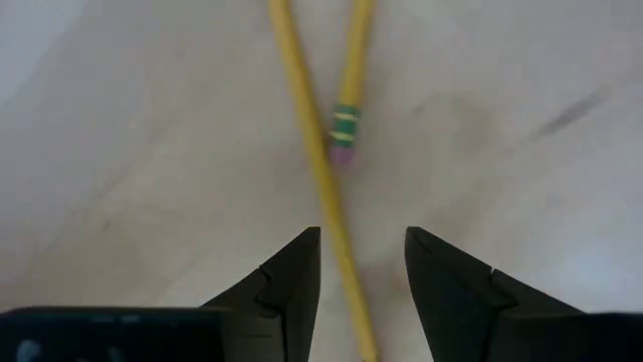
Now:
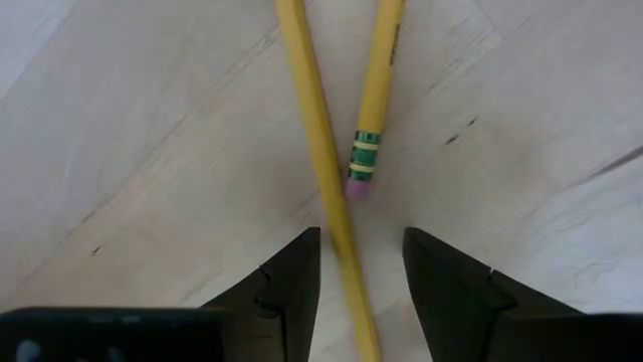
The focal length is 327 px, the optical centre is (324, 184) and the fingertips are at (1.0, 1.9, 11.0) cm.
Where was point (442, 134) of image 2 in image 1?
[408, 105]
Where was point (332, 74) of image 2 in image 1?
[316, 56]
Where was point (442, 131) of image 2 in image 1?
[408, 104]
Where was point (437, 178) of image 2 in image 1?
[407, 144]
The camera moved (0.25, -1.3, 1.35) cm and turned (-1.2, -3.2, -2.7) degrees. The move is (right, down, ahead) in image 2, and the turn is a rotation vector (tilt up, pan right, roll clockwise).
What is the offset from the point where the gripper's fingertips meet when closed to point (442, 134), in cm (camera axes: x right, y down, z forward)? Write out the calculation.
Match in image 1: (408, 105)
Lens distortion: small
Without the rotation = (408, 105) rotated by (1.2, 3.2, 2.7) degrees = (432, 101)
Shift in y = 101 - 134 = -33 px
Pixels from centre = 101 - 184 = -83 px
Depth = (focal length * move down - pixels from centre * move ahead) / shift = (327 * (-1.3) - (-83) * 1.35) / (-33) = (-425.1 - (-112.05)) / (-33) = -313.05 / (-33) = 9.5 cm
Right of the camera = (x - centre x) * depth / focal length = (442 - 324) * 9.5 / 327 = 3.4 cm
Down from the camera = (y - centre y) * depth / focal length = (134 - 184) * 9.5 / 327 = -1.5 cm
From the fingertips = (right, down, depth) - fingertips = (3.4, -1.5, 9.5) - (1.0, 1.9, 11.0) = (2.4, -3.4, -1.5) cm
Would the fingertips close on that exact spot? no
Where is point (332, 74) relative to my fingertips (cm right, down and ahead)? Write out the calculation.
Match in image 1: (316, 56)
Lens distortion: small
Without the rotation = (316, 56) rotated by (1.2, 3.2, 2.7) degrees = (341, 48)
Shift in y = 48 - 74 = -26 px
Pixels from centre = 48 - 184 = -136 px
Depth = (focal length * move down - pixels from centre * move ahead) / shift = (327 * (-1.3) - (-136) * 1.35) / (-26) = (-425.1 - (-183.6)) / (-26) = -241.5 / (-26) = 9.3 cm
Right of the camera = (x - centre x) * depth / focal length = (332 - 324) * 9.3 / 327 = 0.2 cm
Down from the camera = (y - centre y) * depth / focal length = (74 - 184) * 9.3 / 327 = -3.1 cm
From the fingertips = (right, down, depth) - fingertips = (0.2, -3.1, 9.3) - (1.0, 1.9, 11.0) = (-0.8, -5.0, -1.7) cm
Would the fingertips close on that exact spot? no
